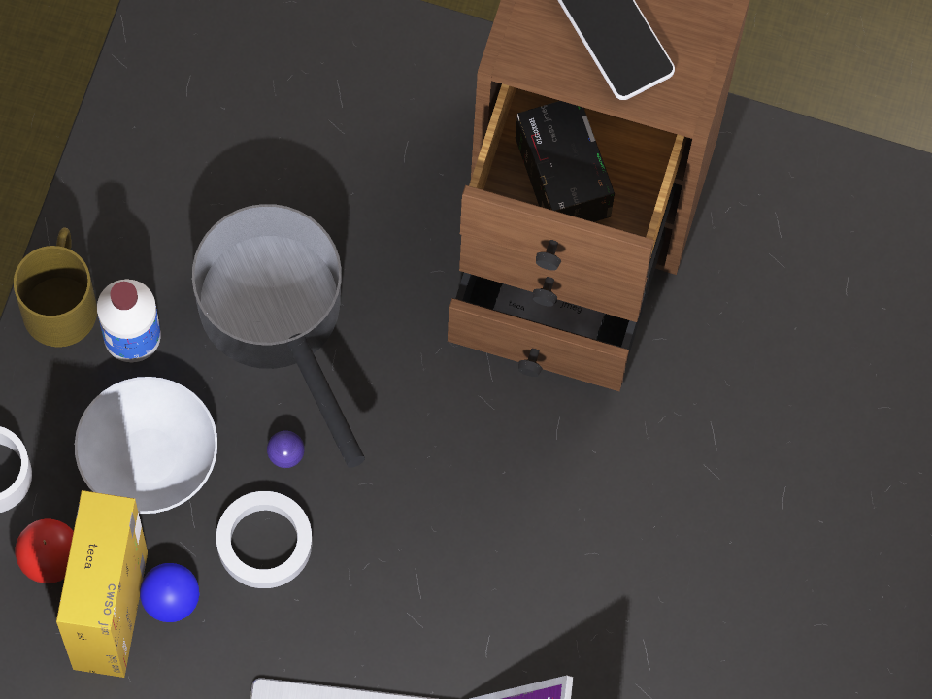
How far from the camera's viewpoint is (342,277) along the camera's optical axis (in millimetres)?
4281

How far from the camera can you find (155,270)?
4279 millimetres

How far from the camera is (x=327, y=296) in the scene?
4269 millimetres

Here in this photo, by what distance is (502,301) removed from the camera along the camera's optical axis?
422.9 centimetres

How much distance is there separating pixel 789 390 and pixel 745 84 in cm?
109.7

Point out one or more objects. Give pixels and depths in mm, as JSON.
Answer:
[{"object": "mug", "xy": [55, 294], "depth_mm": 4263}, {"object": "box", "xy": [102, 583], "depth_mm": 3928}]

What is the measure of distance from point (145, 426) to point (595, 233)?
2.136 feet

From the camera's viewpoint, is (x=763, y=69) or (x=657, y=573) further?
(x=763, y=69)

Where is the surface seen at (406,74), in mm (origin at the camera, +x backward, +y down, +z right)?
(-4362, -326, -71)

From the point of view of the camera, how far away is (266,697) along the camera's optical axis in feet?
13.489

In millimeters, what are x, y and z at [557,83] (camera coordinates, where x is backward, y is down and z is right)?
(-3892, -281, 97)

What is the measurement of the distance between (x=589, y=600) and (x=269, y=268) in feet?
1.772

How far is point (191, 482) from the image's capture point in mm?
4178

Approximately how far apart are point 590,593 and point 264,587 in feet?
1.212

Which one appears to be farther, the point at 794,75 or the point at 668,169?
the point at 794,75

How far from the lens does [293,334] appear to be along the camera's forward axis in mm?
4254

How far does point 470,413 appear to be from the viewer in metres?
4.233

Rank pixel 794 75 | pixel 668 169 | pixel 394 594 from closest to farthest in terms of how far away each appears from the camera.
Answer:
1. pixel 668 169
2. pixel 394 594
3. pixel 794 75
